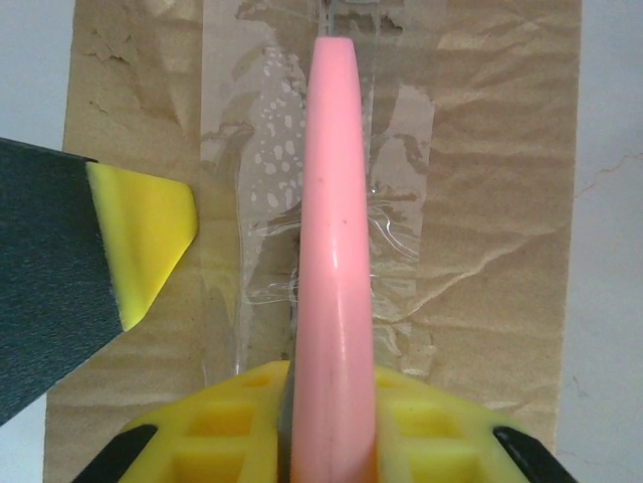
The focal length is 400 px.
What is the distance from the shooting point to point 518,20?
0.308 feet

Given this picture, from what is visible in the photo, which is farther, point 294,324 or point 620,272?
point 620,272

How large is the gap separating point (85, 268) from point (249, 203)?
0.140ft

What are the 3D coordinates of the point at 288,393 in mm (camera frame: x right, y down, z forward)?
(-6, 29, 76)

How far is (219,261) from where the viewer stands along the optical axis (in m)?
0.105

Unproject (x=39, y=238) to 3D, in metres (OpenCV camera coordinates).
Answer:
(-0.046, 0.000, 0.064)

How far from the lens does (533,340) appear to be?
0.324 feet

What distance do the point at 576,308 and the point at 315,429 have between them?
0.273 meters

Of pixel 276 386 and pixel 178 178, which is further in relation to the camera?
pixel 178 178

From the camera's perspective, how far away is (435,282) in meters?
0.104

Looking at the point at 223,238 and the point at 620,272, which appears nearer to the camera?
the point at 223,238

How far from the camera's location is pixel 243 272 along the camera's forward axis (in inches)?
4.11

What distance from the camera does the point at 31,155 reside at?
6.2cm

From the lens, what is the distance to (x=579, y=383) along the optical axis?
0.267 m

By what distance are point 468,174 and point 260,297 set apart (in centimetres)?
6.2

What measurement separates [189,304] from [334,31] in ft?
0.266

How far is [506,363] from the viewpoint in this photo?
101mm
